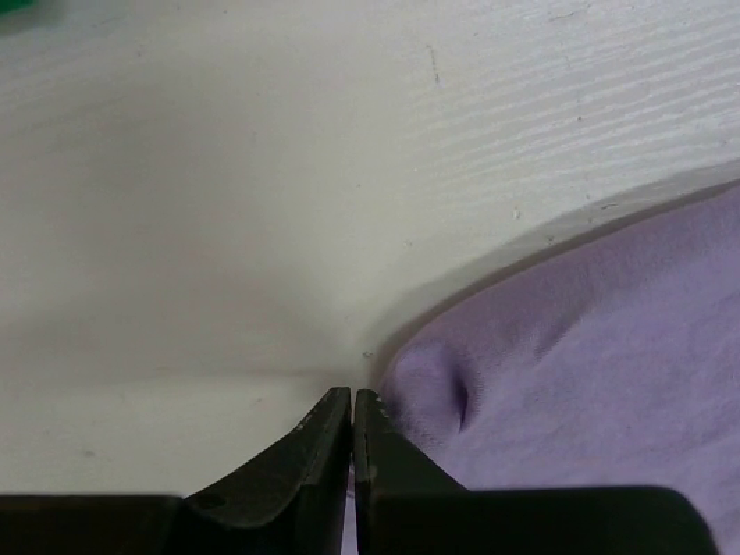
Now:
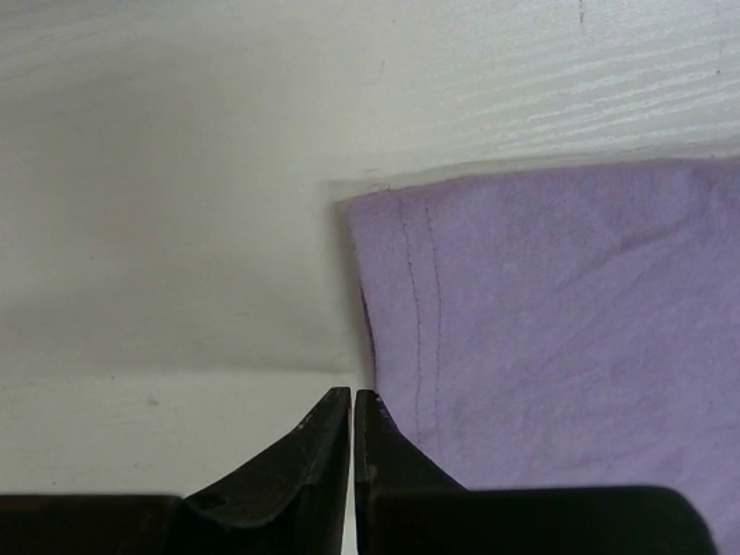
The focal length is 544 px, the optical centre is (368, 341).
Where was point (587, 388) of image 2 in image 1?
[503, 420]
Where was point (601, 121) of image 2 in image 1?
[473, 171]
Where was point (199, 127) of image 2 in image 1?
[92, 202]
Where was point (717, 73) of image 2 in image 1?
[579, 119]
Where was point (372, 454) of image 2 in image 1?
on the gripper
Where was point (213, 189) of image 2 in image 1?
[113, 257]
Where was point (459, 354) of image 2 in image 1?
hidden
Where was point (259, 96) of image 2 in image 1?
[143, 170]
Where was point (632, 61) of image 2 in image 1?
[494, 114]
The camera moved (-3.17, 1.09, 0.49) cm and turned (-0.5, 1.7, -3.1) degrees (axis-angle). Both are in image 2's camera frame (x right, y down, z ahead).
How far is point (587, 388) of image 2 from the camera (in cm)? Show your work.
Match in image 1: (503, 420)
Lens distortion: small
With the camera's turn undone = (503, 420) rotated by (0.5, -1.7, 3.1) degrees = (482, 421)
Disparity in x = 482 − 587 = -105 px
Pixels from centre = 482 − 368 = 114 px
Depth = (focal length × move right − pixels from centre × move ahead) ÷ disparity = (544 × (-3.17) − 114 × 0.49) ÷ (-105) = (-1724.48 − 55.86) ÷ (-105) = -1780.34 ÷ (-105) = 17.0 cm
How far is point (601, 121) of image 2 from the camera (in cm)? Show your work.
Match in image 1: (473, 171)
Lens distortion: small
With the camera's turn undone = (473, 171) rotated by (0.5, -1.7, 3.1) degrees = (466, 172)
Disparity in x = 466 − 601 = -135 px
Pixels from centre = 466 − 368 = 98 px
Depth = (focal length × move right − pixels from centre × move ahead) ÷ disparity = (544 × (-3.17) − 98 × 0.49) ÷ (-135) = (-1724.48 − 48.02) ÷ (-135) = -1772.5 ÷ (-135) = 13.1 cm
